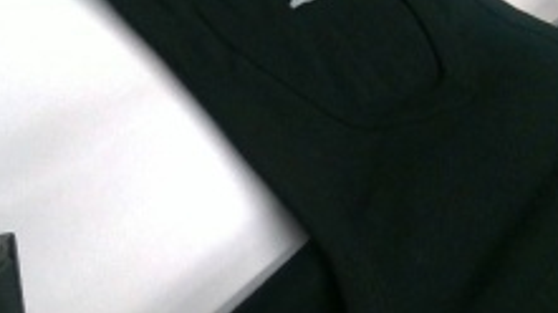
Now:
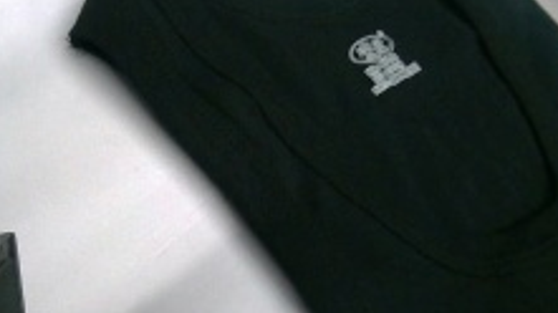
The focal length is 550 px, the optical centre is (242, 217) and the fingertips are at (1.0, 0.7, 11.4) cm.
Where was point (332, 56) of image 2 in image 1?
out of view
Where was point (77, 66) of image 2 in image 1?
out of view
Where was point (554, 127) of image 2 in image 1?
[445, 35]
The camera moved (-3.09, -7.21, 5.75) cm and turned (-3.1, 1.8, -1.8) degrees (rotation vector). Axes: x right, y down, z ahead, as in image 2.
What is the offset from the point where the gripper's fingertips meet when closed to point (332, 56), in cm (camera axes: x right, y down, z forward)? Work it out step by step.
Same point in image 1: out of view, so can't triangulate
Depth by eye ≈ 20.6 cm
Right of the camera = (x − centre x) × depth ÷ focal length = (332 − 242) × 20.6 ÷ 550 = 3.4 cm
Down from the camera = (y − centre y) × depth ÷ focal length = (56 − 217) × 20.6 ÷ 550 = -6.0 cm
Offset = (right, down, depth) − fingertips = (3.4, -6.0, 20.6) − (1.0, 0.7, 11.4) = (2.4, -6.7, 9.2) cm
Would the fingertips close on that exact spot? no
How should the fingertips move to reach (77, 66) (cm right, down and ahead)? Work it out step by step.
Same point in image 1: out of view, so can't triangulate
Depth by eye ≈ 16.9 cm
Right of the camera = (x − centre x) × depth ÷ focal length = (77 − 242) × 16.9 ÷ 550 = -5.1 cm
Down from the camera = (y − centre y) × depth ÷ focal length = (66 − 217) × 16.9 ÷ 550 = -4.6 cm
Offset = (right, down, depth) − fingertips = (-5.1, -4.6, 16.9) − (1.0, 0.7, 11.4) = (-6.1, -5.3, 5.5) cm
Would the fingertips close on that exact spot? no
